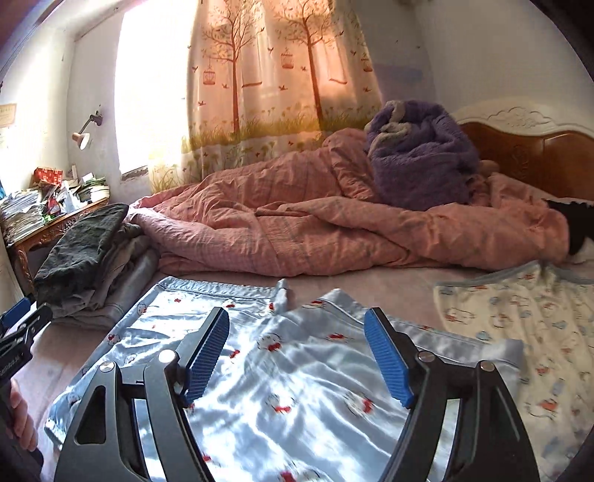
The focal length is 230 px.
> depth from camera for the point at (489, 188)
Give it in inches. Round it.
19
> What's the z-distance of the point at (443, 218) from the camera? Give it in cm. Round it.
39
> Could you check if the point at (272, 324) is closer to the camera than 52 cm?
Yes
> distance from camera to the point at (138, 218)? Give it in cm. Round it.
51
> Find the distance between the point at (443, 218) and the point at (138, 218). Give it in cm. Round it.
74
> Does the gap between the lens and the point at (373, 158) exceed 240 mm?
Yes
